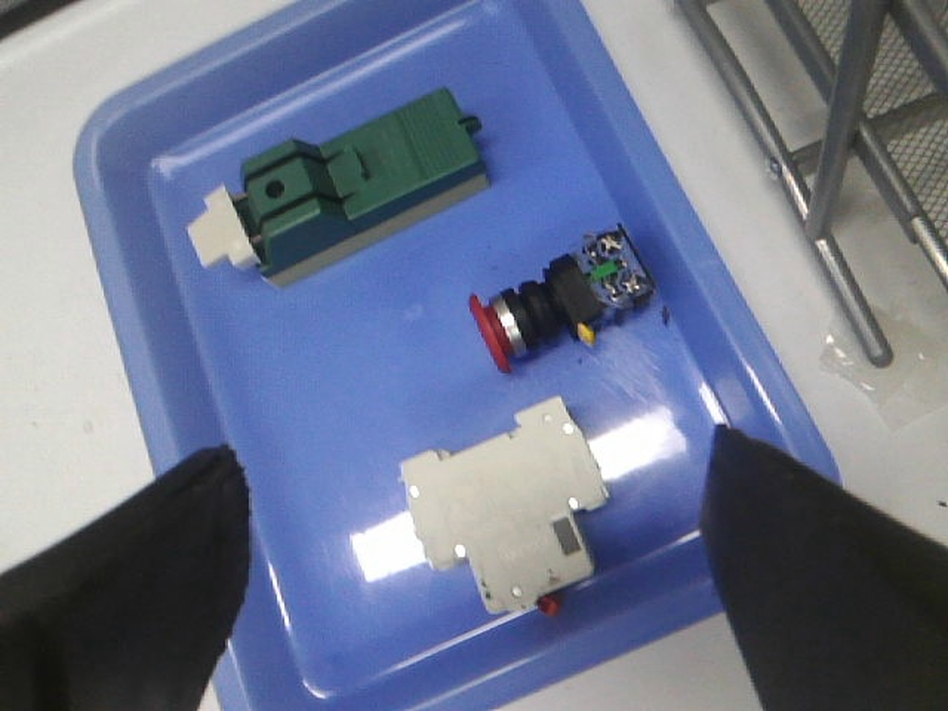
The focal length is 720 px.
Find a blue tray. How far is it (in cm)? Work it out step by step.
Location: (341, 374)
Opposite edges: (153, 456), (701, 227)
Apparent size = sqrt((701 - 153)**2 + (456 - 227)**2) = 594 px
Actual size ~ 26.4 cm
Depth = focal length * actual size / apparent size = 720 * 26.4 / 594 = 32.0 cm
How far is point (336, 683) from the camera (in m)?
0.318
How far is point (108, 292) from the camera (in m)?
0.358
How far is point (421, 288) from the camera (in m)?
0.355
